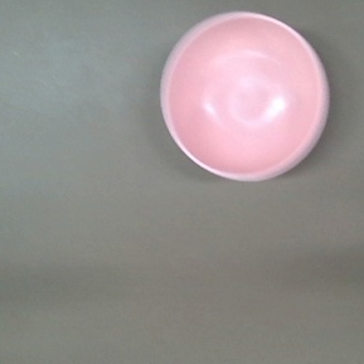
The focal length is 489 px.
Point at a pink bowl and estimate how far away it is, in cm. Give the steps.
Location: (245, 92)
Edges: (160, 96), (329, 96)
Size in pixels = 329 - 160 = 169 px
Actual size ≈ 14.1 cm
Distance = focal length · actual size / size in pixels = 489 · 14.1 / 169 = 40.8 cm
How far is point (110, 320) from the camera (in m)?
0.52
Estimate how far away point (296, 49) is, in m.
0.40
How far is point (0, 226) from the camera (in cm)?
50.8
